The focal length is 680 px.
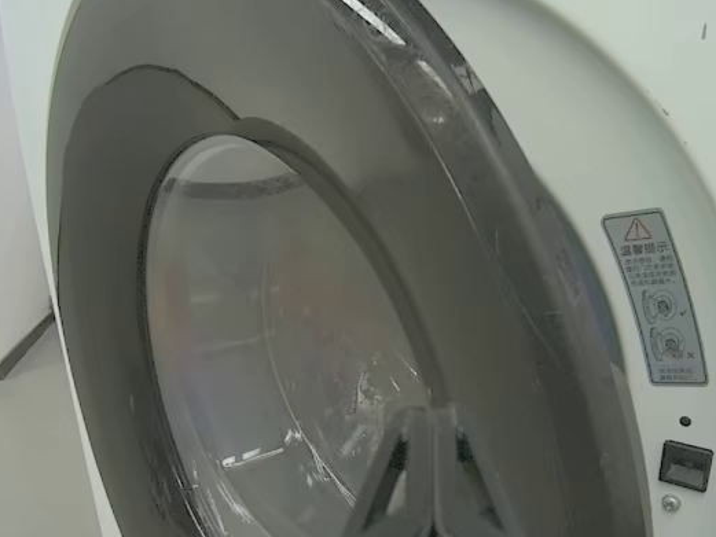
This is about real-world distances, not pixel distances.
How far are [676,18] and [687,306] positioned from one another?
0.12 m

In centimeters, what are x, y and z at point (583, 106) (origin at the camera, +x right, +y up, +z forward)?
(9.5, 6.9, 28.4)

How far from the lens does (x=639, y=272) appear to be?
288 mm

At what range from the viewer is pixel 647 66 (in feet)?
0.84

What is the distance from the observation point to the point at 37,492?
3.716 feet

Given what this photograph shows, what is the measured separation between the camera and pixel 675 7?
24.5 centimetres

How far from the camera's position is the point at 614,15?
258 millimetres

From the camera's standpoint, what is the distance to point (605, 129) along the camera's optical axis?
0.28 meters

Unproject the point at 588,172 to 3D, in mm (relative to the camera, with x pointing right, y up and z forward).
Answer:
(100, 42, 291)

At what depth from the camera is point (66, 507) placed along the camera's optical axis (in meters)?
1.08

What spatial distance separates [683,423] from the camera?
292 mm

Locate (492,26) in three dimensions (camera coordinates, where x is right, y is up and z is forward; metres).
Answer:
(0.059, 0.106, 0.299)

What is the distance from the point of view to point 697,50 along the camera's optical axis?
0.24 metres
